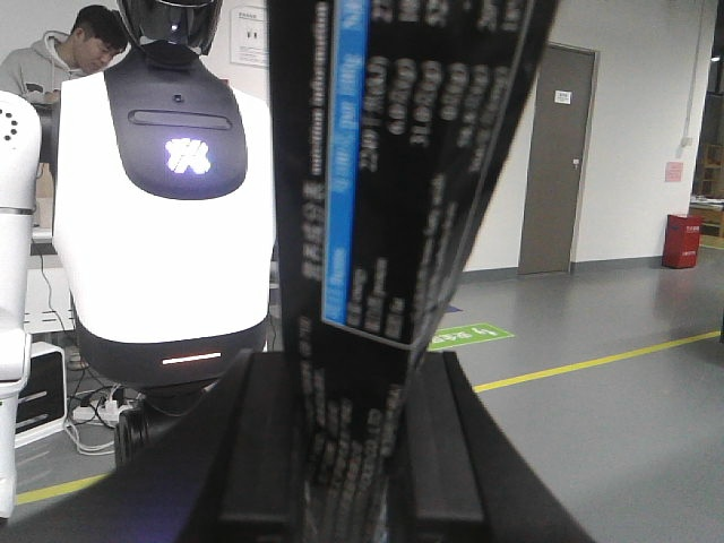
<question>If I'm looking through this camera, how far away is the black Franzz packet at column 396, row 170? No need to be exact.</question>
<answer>Around 0.06 meters</answer>
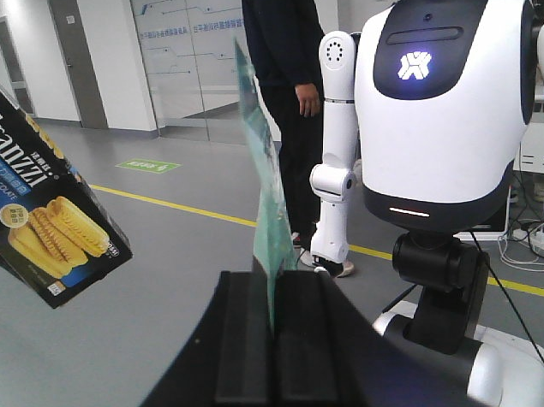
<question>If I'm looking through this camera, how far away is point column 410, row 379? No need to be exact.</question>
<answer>Around 0.07 meters</answer>
